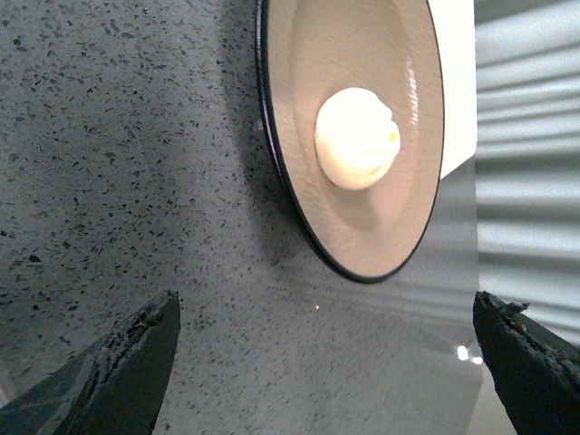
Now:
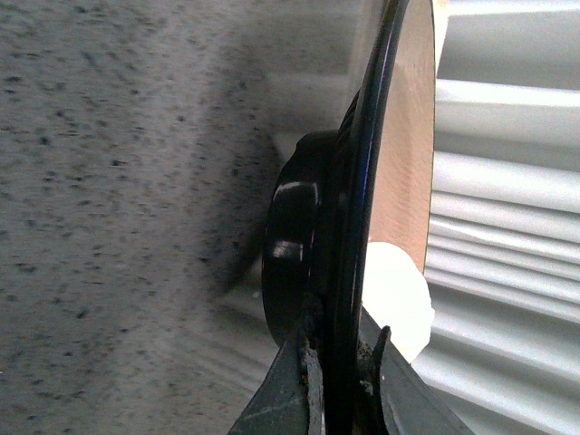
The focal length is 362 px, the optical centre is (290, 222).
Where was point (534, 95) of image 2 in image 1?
out of view
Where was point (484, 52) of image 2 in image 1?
out of view
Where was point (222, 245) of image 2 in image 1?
hidden
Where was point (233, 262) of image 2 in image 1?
hidden
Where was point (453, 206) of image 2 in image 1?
[534, 67]
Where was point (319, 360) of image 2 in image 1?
on the gripper
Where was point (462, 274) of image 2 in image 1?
[562, 134]
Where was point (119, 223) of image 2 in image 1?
[230, 99]
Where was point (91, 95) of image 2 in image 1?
[196, 23]
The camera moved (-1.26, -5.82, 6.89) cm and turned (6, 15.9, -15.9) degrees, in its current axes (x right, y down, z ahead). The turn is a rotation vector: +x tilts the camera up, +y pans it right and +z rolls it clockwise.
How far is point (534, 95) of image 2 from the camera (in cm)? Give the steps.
Same point in image 1: out of view, so can't triangulate
Estimated depth ~ 49.5 cm
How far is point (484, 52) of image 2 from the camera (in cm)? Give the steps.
Same point in image 1: out of view, so can't triangulate
Estimated depth ~ 54.5 cm
